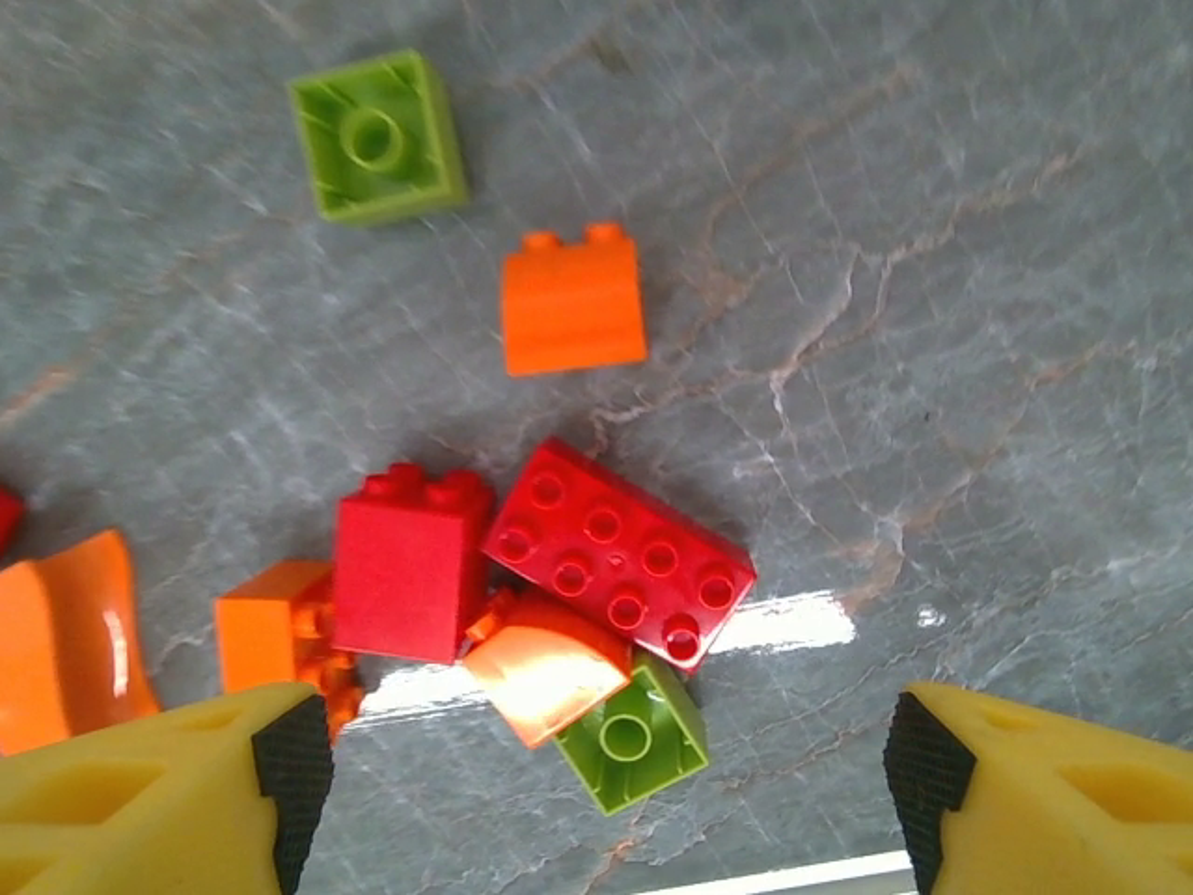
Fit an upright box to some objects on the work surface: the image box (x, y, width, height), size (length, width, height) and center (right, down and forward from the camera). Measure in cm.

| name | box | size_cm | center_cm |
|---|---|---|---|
| green toy brick | [289, 50, 179, 176] | [3.5, 3.5, 2.4] | [-5.0, -7.3, 17.8] |
| orange curved toy block | [462, 591, 170, 159] | [3.3, 3.2, 3.2] | [-1.1, 4.9, 19.0] |
| red toy brick | [334, 462, 160, 202] | [4.4, 3.3, 3.1] | [-4.5, 2.7, 19.0] |

